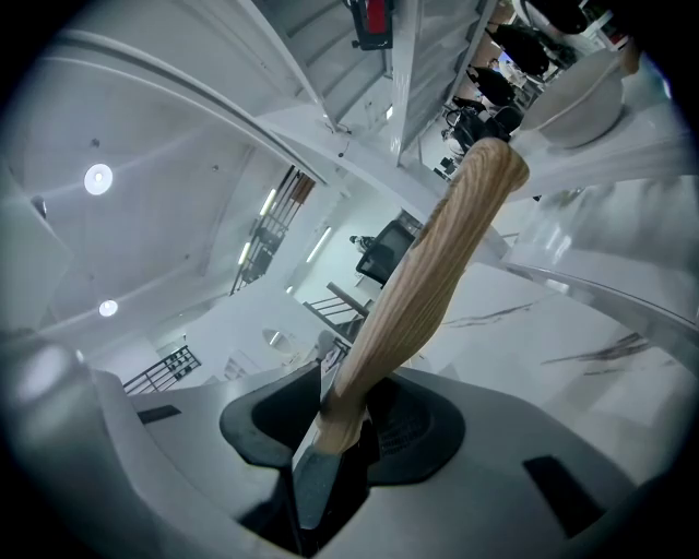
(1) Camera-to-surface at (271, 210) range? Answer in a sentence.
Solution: Along the camera's viewing axis, the surface at (271, 210) is 3.76 m out.
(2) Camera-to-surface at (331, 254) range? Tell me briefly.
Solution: The depth of the surface at (331, 254) is 4.45 m.
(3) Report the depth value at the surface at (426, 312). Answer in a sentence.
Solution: Looking through the camera, the surface at (426, 312) is about 0.06 m away.
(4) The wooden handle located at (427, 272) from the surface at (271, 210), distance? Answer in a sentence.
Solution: A straight line from the wooden handle located at (427, 272) to the surface at (271, 210) would be 4.52 m long.
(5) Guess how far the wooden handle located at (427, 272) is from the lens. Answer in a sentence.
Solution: The z-distance from the camera to the wooden handle located at (427, 272) is 0.06 m.
